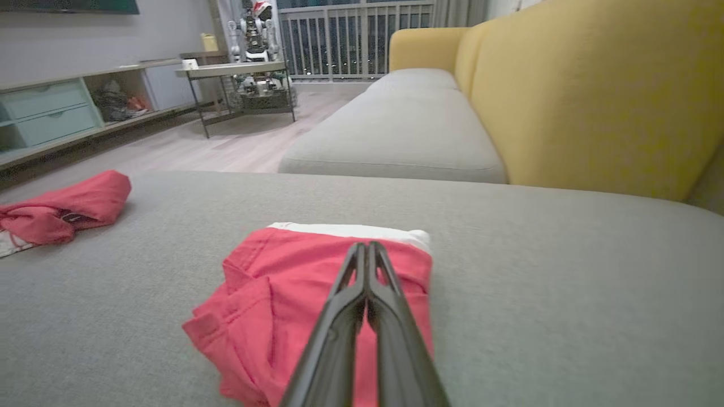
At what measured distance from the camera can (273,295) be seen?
17.3 cm

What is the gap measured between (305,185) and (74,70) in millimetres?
2419

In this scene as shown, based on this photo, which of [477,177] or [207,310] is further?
[477,177]

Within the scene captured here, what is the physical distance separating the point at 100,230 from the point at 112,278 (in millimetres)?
119

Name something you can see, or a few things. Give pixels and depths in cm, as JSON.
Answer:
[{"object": "folded garment", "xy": [271, 294], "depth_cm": 17.3}, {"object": "metal-framed table", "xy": [237, 70], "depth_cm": 184.4}]

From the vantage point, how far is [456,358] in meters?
0.19

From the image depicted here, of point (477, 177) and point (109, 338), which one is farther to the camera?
point (477, 177)

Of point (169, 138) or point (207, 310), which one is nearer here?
point (207, 310)

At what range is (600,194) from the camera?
1.306 ft

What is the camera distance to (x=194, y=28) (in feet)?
8.60

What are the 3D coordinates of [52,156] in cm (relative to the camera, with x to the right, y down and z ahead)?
(-214.8, -31.9, 183.3)

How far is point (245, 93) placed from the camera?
8.513ft

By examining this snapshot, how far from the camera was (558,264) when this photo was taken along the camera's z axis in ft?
0.86

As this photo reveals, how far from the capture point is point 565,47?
0.44m

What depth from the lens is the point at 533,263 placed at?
0.26 meters

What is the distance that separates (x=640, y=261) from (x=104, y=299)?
513 mm

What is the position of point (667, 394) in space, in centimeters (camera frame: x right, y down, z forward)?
(19.5, 12.3, 16.4)

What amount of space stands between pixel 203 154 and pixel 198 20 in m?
1.86
